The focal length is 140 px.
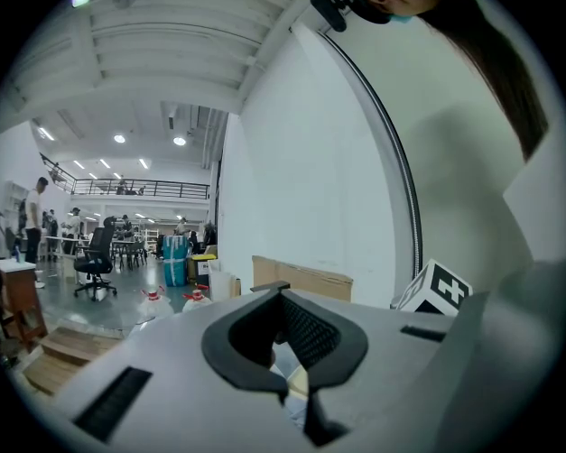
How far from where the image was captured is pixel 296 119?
46.3cm

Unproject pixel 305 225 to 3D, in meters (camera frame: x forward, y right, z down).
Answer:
(0.416, 0.070, -0.004)

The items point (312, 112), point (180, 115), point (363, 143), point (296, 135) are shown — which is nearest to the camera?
point (363, 143)

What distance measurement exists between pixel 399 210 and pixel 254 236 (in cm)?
70.4

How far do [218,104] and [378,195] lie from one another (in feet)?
6.492

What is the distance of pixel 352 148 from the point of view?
0.871ft

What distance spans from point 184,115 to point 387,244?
6.384 metres

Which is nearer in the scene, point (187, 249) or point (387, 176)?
point (387, 176)

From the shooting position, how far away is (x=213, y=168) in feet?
19.253

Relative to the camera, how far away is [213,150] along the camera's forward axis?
17.304 feet

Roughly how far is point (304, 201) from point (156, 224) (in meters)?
7.273

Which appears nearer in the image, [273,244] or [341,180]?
[341,180]

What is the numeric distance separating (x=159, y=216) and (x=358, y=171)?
7345 mm

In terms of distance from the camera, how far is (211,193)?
18.835 ft

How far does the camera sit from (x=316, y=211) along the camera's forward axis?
375 mm

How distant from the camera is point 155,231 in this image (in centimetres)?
477.7

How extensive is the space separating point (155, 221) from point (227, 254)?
608.8 cm

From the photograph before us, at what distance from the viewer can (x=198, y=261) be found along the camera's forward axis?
1990mm

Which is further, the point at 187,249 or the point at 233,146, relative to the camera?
the point at 187,249

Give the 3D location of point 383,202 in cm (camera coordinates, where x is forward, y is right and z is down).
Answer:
(21.7, 18.4, -4.3)

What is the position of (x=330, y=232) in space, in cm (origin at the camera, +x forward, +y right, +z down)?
(32.9, 11.9, 1.5)

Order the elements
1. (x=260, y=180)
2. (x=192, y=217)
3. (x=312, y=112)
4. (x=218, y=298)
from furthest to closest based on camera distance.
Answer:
1. (x=192, y=217)
2. (x=218, y=298)
3. (x=260, y=180)
4. (x=312, y=112)

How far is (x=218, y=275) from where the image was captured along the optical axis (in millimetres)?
1171
